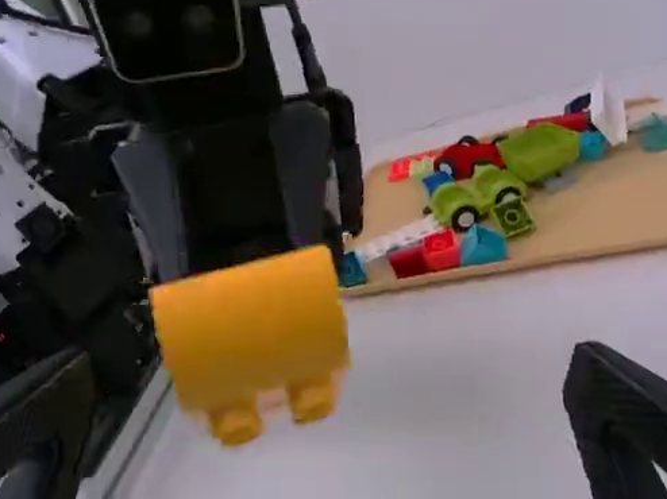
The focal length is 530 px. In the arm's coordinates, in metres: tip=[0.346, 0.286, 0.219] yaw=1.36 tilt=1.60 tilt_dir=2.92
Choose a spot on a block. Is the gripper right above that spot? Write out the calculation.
Block: pixel (253, 327)
Spot straight below the gripper: (332, 375)
Offset right in the picture: about -0.011 m
Offset up in the picture: about 0.003 m
Picture right, in the arm's axes = (cos(yaw), sin(yaw)) = (cos(1.36), sin(1.36)) = (0.209, 0.978)
Picture up, in the arm's axes = (-sin(yaw), cos(yaw)) = (-0.978, 0.209)
Move = offset right * picture right + offset up * picture up = -0.011 * (0.209, 0.978) + 0.003 * (-0.978, 0.209) = (-0.005, -0.010) m
Goal = tip + move = (0.346, 0.286) + (-0.005, -0.010) = (0.341, 0.276) m
Distance to move = sqrt((-0.005)^2 + (-0.010)^2) = 0.011 m
Lined up (within 0.02 m)? 0.011 < 0.02, so yes
